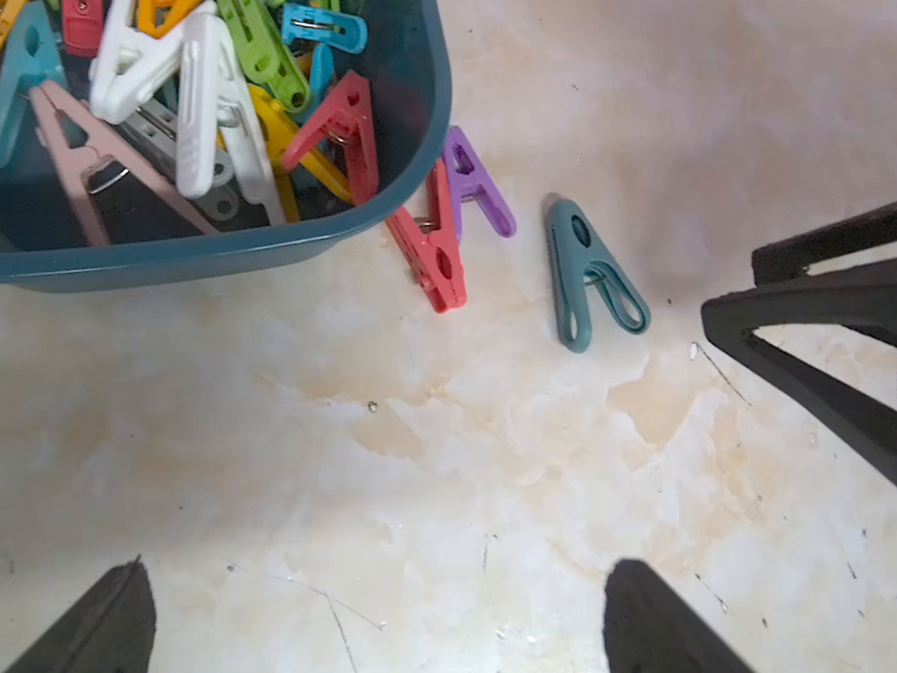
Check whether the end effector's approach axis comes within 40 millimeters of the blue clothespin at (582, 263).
no
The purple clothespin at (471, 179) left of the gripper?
no
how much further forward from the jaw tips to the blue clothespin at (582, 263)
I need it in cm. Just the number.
14.8
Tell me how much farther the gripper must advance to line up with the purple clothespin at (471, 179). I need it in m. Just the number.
0.161
